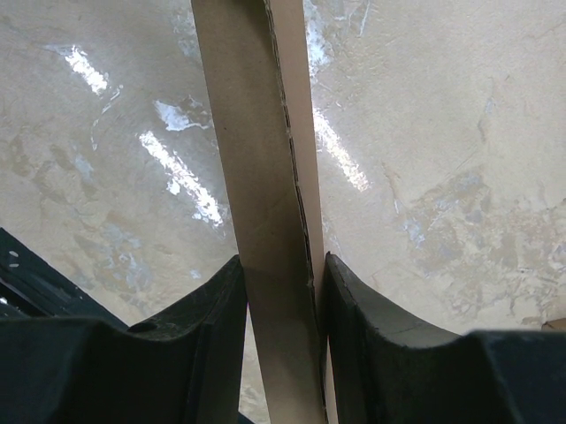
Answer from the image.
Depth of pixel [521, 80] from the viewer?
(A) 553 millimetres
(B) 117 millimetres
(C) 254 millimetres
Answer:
C
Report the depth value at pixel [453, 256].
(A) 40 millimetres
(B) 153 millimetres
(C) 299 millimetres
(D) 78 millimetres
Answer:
C
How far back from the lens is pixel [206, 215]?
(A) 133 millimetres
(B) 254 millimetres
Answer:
B
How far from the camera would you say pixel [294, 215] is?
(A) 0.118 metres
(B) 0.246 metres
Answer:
A
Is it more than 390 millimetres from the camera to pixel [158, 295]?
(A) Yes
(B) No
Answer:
B
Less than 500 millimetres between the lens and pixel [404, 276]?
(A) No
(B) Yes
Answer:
B
